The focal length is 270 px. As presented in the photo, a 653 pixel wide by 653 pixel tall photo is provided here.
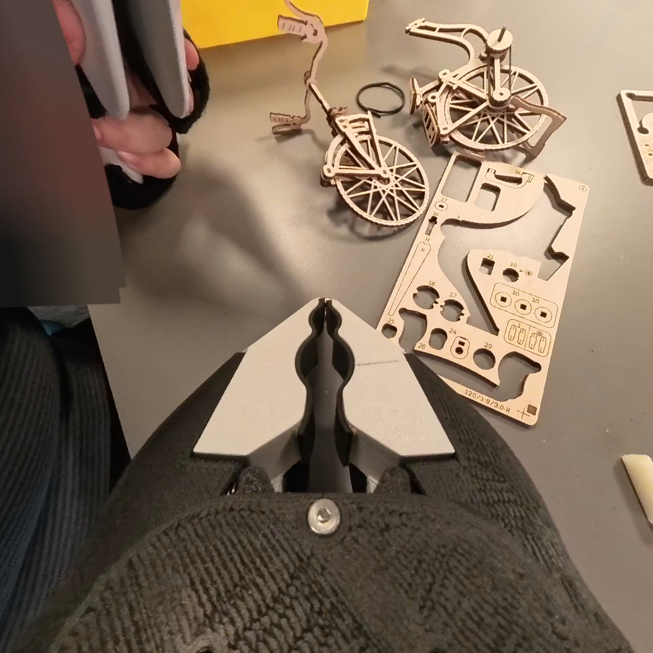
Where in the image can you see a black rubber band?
[380, 98]

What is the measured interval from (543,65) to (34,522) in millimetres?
466

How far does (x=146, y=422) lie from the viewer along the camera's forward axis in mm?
143

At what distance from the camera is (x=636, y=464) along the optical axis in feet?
0.415

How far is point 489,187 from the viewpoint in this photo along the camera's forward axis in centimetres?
18.7

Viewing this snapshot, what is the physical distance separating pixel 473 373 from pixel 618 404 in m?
0.072

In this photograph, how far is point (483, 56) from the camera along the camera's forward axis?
194mm

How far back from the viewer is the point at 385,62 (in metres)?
0.233

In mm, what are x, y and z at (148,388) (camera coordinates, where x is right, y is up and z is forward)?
(-97, -33, 148)

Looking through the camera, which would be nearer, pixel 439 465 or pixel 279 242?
pixel 439 465

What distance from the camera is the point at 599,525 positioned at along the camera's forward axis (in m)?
0.124

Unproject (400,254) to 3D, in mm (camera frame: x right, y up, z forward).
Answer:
(47, 45, 172)

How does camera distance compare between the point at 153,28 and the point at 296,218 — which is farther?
the point at 296,218

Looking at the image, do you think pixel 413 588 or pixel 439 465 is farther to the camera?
pixel 439 465

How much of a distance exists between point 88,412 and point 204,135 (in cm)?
21.9

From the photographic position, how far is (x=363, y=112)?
0.703 feet

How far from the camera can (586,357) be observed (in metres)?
0.149

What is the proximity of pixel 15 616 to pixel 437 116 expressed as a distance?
368 mm
